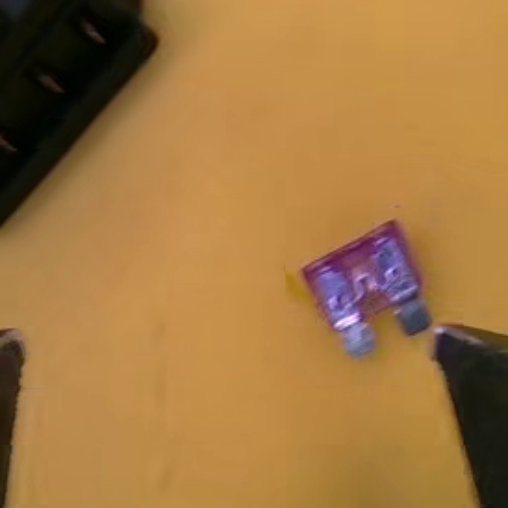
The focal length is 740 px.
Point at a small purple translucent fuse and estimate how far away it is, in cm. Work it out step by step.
Location: (366, 279)
Opposite edges: (325, 316), (416, 270)
Span in pixels = sqrt((416 - 325)**2 + (316 - 270)**2) = 102 px
Actual span ~ 1.6 cm
Depth = focal length * actual span / span in pixels = 740 * 1.6 / 102 = 11.6 cm
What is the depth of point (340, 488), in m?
0.114
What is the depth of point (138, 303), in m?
0.152
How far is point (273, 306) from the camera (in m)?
0.134
